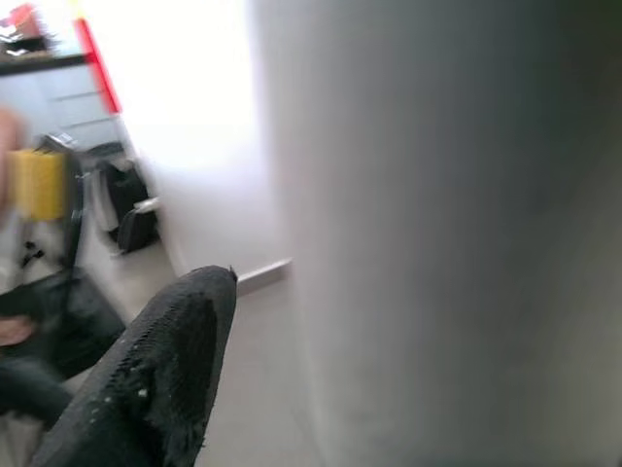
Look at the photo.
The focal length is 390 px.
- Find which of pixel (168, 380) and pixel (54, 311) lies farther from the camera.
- Pixel (54, 311), by depth.
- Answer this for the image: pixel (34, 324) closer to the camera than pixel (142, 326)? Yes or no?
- No.
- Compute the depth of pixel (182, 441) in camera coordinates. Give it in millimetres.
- Somewhere near 70 millimeters.
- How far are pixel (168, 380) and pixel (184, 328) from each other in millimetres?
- Estimated: 10 millimeters.
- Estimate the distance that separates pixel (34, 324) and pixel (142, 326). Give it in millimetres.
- About 993 millimeters, straight-line.
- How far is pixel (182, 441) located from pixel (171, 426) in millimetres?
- They're about 6 millimeters apart.
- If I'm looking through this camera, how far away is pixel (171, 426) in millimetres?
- Close to 66 millimeters.
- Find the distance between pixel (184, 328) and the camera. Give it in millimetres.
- It's about 71 millimeters away.
